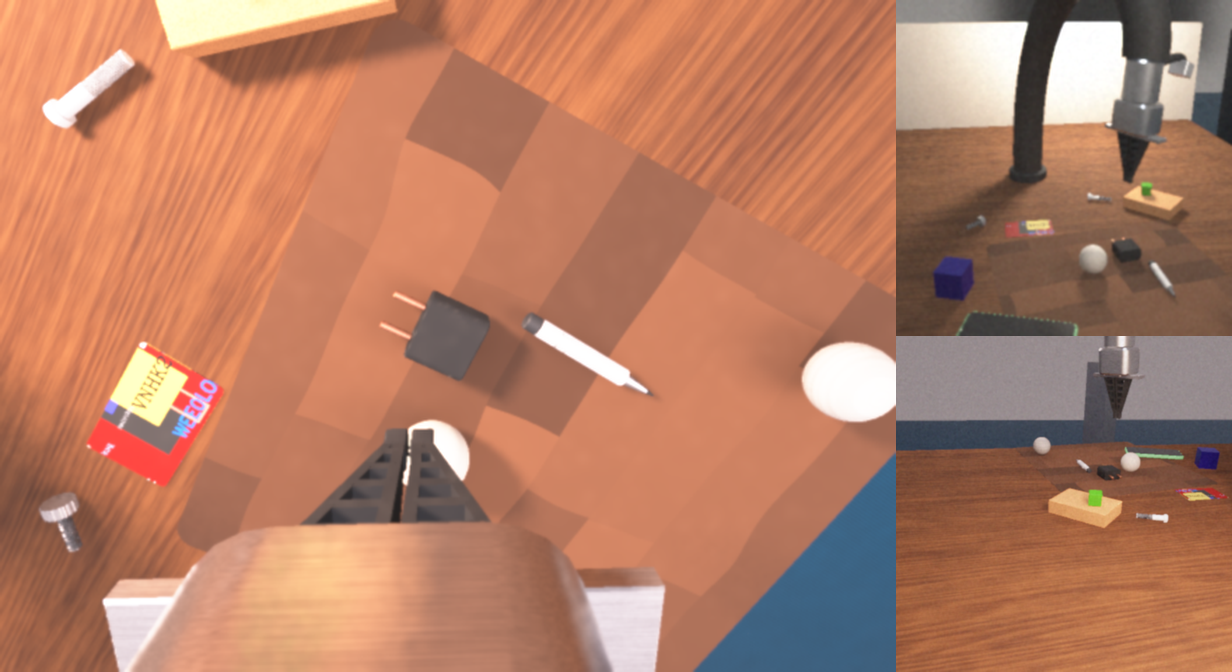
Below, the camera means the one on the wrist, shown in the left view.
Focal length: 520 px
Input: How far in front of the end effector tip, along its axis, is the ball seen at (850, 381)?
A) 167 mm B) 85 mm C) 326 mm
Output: B
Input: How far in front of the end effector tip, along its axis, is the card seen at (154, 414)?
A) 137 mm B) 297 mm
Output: A
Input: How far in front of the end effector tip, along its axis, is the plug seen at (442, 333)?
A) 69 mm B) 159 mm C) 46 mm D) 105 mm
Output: D
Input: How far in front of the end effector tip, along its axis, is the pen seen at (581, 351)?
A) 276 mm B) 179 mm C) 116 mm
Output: C
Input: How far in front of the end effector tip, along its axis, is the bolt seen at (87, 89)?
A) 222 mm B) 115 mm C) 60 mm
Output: B
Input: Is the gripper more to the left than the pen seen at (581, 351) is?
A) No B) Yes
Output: B
